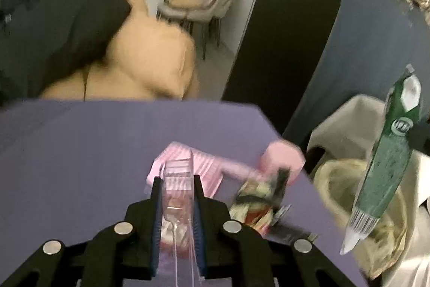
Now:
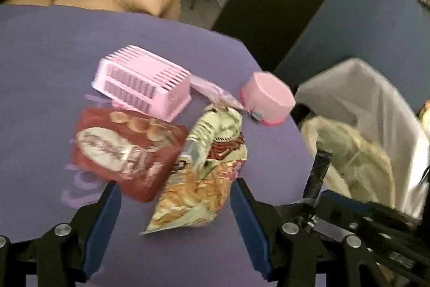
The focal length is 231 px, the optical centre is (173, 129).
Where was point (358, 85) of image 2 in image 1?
[364, 120]
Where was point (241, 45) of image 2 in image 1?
[257, 110]
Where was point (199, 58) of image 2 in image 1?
[223, 135]
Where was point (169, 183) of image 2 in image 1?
hidden
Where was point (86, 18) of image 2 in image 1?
[124, 112]
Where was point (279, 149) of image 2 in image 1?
[295, 203]
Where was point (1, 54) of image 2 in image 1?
[62, 154]
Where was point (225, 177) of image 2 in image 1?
hidden
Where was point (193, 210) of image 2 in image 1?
hidden
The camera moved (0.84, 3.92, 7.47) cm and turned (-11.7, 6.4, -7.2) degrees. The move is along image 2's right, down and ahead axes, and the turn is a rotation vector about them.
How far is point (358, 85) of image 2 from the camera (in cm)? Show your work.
Match in image 1: (364, 120)
Lens distortion: too large to triangulate
Estimated depth: about 38.3 cm
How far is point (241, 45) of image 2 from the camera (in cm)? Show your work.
Match in image 1: (257, 110)
Lens distortion: too large to triangulate
Estimated depth: about 39.5 cm
